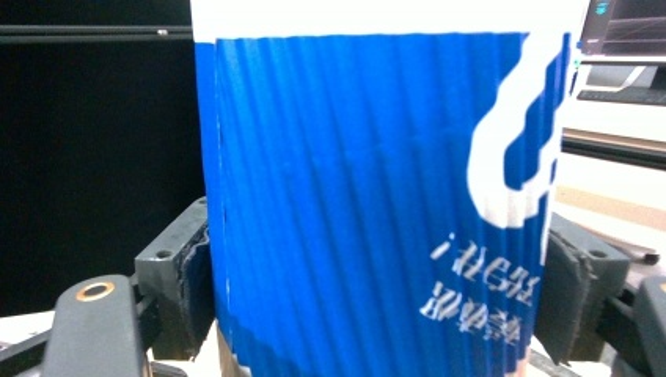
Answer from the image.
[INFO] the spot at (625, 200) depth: 1.180 meters
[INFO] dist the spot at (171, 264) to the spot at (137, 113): 1.200 meters
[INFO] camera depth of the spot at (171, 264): 0.062 meters
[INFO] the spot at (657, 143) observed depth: 1.037 meters
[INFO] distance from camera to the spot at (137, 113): 1.078 meters
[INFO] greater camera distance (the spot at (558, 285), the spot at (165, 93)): the spot at (165, 93)
